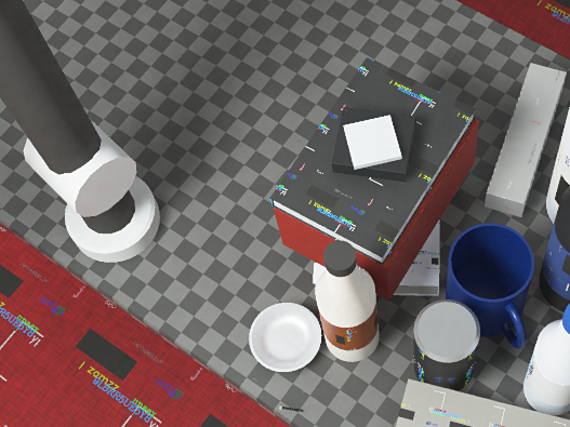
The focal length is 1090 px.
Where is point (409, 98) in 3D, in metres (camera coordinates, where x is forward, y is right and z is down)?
(1.156, 0.133, -0.122)

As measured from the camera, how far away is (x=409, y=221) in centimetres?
111.7

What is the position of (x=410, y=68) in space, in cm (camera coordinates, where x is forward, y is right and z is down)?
(134.8, 15.6, -18.0)

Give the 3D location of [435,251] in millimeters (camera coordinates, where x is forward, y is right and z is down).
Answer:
(1207, 168, 42)

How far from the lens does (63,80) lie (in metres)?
1.014

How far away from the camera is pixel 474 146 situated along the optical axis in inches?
47.36

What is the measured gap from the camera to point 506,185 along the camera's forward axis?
1225mm

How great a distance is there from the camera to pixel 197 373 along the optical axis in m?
2.176

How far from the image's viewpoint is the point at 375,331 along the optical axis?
45.55 inches

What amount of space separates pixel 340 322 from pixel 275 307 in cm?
14.8

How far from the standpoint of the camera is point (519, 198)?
1217mm

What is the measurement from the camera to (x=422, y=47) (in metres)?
1.360

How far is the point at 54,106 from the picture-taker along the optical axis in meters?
1.014
